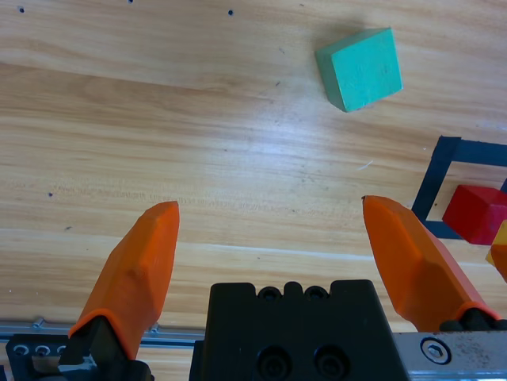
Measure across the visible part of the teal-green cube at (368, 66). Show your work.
True span ~ 5.3 cm
Opposite edges: (323, 84), (398, 56)
Apparent span = sqrt((398 - 323)**2 + (84 - 56)**2) = 80 px
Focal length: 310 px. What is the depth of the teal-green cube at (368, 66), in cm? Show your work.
Distance = focal length * true span / apparent span = 310 * 5.3 / 80 = 20.5 cm
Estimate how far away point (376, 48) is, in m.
0.194
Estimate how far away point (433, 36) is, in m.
0.230
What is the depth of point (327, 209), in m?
0.289
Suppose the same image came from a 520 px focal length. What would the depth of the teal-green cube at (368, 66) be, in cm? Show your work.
Distance = focal length * true span / apparent span = 520 * 5.3 / 80 = 34.5 cm
